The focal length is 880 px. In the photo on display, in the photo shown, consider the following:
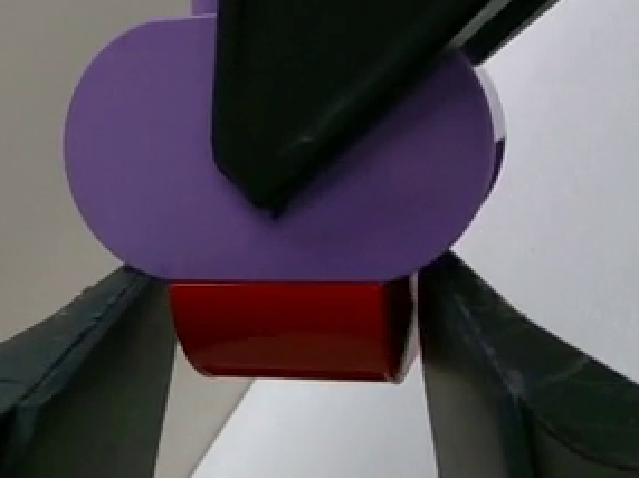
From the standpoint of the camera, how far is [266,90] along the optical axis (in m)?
0.112

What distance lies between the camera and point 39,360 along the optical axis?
0.313 ft

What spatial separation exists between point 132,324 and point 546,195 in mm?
527

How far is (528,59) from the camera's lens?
2.269 ft

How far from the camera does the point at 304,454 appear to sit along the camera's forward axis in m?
0.626

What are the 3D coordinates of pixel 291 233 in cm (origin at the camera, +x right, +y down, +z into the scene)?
(-0.4, -0.1, 12.1)

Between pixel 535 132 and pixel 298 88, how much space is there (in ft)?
1.852

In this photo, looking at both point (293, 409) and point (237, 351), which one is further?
point (293, 409)

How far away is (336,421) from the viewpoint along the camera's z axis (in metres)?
0.624

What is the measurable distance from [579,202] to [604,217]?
2.4 cm

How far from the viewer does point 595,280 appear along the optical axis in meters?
0.554

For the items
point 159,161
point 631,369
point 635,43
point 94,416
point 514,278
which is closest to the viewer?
point 94,416

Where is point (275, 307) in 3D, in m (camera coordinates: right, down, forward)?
(-0.006, 0.010, 0.125)

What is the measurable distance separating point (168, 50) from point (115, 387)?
0.152 ft

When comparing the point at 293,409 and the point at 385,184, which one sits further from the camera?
the point at 293,409

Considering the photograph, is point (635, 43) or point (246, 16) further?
point (635, 43)

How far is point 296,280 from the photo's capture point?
0.403 ft

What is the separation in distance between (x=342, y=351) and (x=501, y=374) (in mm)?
42

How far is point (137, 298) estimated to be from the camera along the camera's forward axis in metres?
0.123

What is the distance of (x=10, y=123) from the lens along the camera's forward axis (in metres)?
0.530

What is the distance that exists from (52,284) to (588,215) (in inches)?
14.03

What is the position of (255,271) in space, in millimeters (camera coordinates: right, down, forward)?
(-9, 4, 124)

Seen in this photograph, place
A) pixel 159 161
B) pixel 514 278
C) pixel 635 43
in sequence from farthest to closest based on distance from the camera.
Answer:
pixel 635 43, pixel 514 278, pixel 159 161
